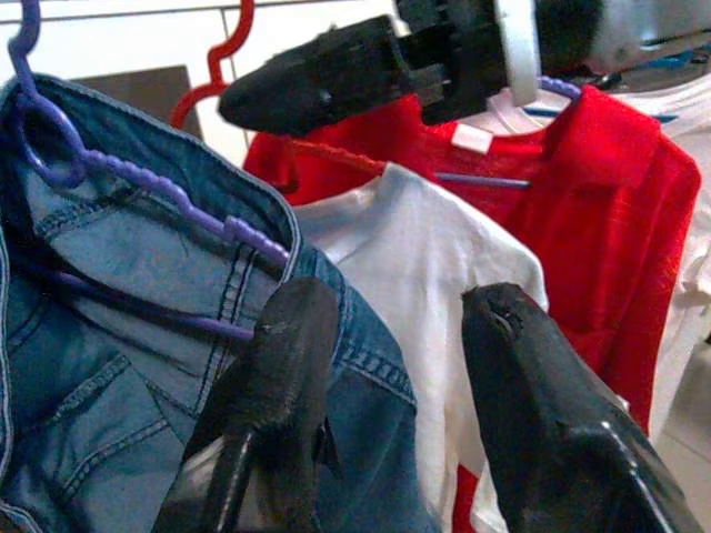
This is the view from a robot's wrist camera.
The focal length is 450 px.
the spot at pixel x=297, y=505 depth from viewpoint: 2.6 inches
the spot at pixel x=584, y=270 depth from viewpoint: 13.7 inches
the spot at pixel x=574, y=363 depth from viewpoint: 2.7 inches
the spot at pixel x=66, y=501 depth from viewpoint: 8.7 inches
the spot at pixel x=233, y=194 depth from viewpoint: 7.3 inches
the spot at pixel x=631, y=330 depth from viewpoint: 14.1 inches
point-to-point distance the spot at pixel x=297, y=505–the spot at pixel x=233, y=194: 5.6 inches
